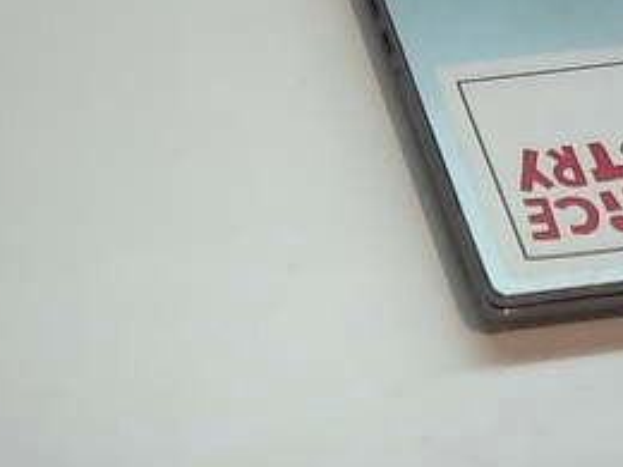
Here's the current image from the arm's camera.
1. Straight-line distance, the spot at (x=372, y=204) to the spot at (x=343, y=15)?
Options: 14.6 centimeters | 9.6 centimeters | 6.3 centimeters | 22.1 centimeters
9.6 centimeters
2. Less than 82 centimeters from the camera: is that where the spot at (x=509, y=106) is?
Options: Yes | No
Yes
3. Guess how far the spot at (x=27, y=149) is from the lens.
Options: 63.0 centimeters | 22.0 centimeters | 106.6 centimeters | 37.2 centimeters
37.2 centimeters
